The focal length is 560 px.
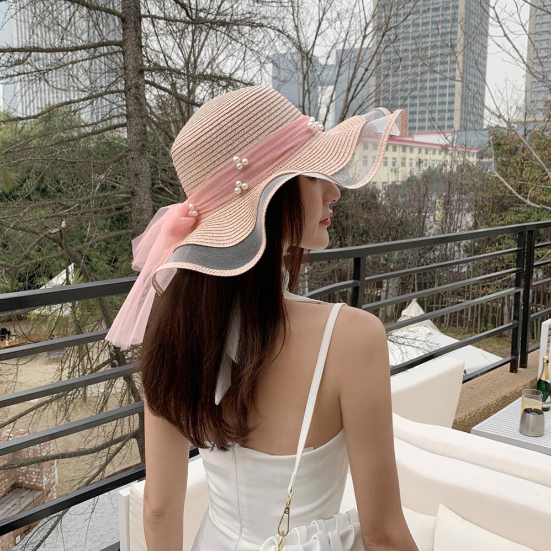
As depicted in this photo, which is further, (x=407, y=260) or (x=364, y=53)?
(x=407, y=260)

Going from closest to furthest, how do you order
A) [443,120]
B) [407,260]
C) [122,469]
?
[122,469] → [443,120] → [407,260]

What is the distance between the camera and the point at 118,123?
5.52m

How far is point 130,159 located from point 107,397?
7.58ft

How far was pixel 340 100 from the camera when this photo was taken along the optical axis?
8193mm

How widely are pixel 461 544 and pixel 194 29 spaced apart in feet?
18.4

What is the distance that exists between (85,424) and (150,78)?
488 centimetres

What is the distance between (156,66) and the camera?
5309 millimetres

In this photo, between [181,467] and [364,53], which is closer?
[181,467]

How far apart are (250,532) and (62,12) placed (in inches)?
214

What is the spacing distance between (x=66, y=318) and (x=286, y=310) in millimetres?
4711

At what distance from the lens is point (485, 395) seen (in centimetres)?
319

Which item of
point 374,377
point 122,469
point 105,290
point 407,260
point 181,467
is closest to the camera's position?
point 374,377

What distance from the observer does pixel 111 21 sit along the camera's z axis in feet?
18.1

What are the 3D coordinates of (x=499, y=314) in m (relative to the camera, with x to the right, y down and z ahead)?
(5.55, 0.98, 13.91)

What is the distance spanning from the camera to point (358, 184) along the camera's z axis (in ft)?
2.54

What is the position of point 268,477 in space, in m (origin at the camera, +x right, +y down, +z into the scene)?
(-0.01, 0.28, 0.77)

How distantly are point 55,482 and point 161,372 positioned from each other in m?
5.70

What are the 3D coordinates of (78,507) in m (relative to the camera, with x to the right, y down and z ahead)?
(-2.22, 2.61, 6.30)

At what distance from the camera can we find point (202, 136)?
0.77 m

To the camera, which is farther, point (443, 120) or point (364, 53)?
point (443, 120)

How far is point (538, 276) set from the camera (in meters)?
12.7

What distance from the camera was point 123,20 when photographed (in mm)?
5268
